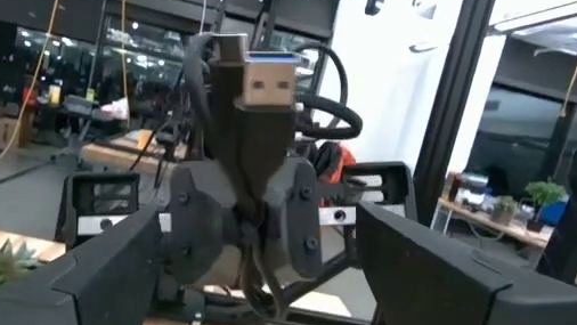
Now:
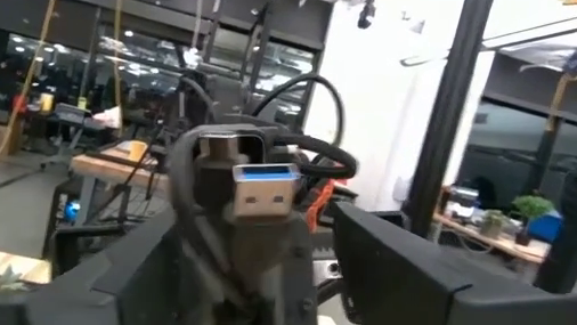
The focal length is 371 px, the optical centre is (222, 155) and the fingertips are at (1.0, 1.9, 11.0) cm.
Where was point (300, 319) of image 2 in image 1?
[304, 255]
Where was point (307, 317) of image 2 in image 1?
[311, 254]
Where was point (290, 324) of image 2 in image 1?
[294, 259]
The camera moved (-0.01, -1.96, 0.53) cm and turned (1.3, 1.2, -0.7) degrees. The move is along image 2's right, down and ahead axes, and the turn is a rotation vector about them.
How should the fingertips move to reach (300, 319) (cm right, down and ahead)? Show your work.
Same point in image 1: (304, 255)
Lens distortion: small
Corrected for the turn = (304, 255) rotated by (-1.3, -1.2, 0.7) degrees = (295, 265)
Shift in y = 265 - 319 = -54 px
Pixels from centre = 265 - 155 = 110 px
Depth = (focal length * move down - pixels from centre * move ahead) / shift = (371 * (-1.96) - 110 * 0.53) / (-54) = (-727.16 - 58.3) / (-54) = -785.46 / (-54) = 14.5 cm
Right of the camera = (x - centre x) * depth / focal length = (300 - 222) * 14.5 / 371 = 3.0 cm
Down from the camera = (y - centre y) * depth / focal length = (319 - 155) * 14.5 / 371 = 6.4 cm
Offset = (right, down, depth) - fingertips = (3.0, 6.4, 14.5) - (1.0, 1.9, 11.0) = (2.0, 4.5, 3.5) cm
Would the fingertips close on that exact spot? no
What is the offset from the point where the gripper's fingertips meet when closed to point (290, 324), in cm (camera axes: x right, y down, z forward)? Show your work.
Same point in image 1: (294, 259)
Lens distortion: small
Corrected for the turn = (294, 259) rotated by (-1.3, -1.2, 0.7) degrees = (285, 269)
Shift in y = 269 - 324 = -55 px
Pixels from centre = 269 - 155 = 114 px
Depth = (focal length * move down - pixels from centre * move ahead) / shift = (371 * (-1.96) - 114 * 0.53) / (-55) = (-727.16 - 60.42) / (-55) = -787.58 / (-55) = 14.3 cm
Right of the camera = (x - centre x) * depth / focal length = (290 - 222) * 14.3 / 371 = 2.6 cm
Down from the camera = (y - centre y) * depth / focal length = (324 - 155) * 14.3 / 371 = 6.5 cm
Offset = (right, down, depth) - fingertips = (2.6, 6.5, 14.3) - (1.0, 1.9, 11.0) = (1.6, 4.6, 3.3) cm
Would the fingertips close on that exact spot? no
